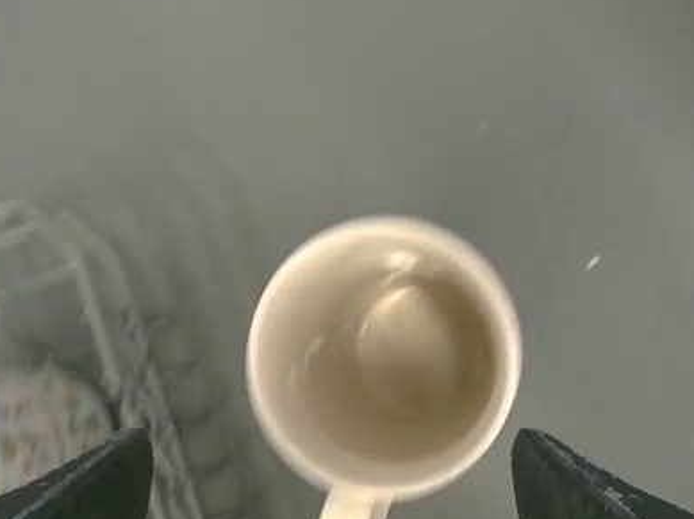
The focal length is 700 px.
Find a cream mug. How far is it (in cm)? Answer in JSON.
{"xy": [382, 362], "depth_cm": 37.1}
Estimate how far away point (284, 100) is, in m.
0.380
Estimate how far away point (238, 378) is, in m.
0.388
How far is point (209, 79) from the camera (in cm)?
38.9
